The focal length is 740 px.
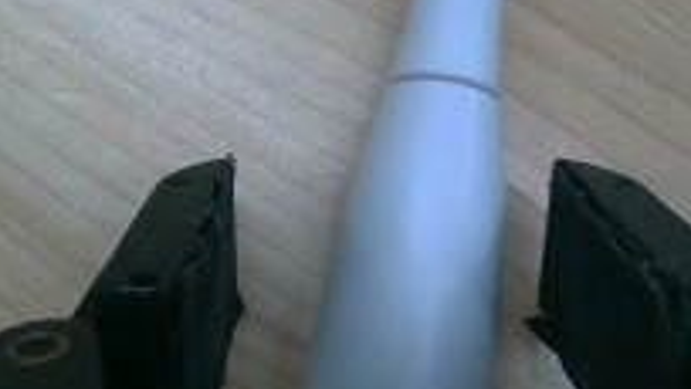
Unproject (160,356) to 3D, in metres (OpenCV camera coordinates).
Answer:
(-0.017, 0.015, 0.068)

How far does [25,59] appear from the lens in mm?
115

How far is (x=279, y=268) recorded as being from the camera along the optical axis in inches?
4.45

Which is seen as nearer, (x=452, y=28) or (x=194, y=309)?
(x=194, y=309)

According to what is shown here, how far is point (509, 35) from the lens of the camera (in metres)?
0.12

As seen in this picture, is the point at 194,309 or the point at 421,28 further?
the point at 421,28

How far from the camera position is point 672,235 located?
7.6cm

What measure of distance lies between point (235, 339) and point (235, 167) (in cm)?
2.6

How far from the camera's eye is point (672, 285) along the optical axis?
0.228 ft

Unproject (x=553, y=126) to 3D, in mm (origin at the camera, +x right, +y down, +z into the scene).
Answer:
(34, -11, 120)

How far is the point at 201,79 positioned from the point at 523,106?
52 mm

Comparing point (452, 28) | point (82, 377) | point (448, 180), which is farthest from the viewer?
point (452, 28)

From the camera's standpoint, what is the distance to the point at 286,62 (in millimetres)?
118

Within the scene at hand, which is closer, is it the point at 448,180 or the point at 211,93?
the point at 448,180

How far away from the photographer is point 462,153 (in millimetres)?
83

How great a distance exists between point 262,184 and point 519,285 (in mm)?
43

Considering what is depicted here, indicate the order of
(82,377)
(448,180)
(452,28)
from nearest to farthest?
(82,377) < (448,180) < (452,28)

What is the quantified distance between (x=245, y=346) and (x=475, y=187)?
0.05m

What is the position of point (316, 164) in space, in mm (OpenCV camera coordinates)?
(-5, -5, 116)

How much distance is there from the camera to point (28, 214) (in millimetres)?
111

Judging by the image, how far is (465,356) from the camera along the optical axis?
0.260 ft
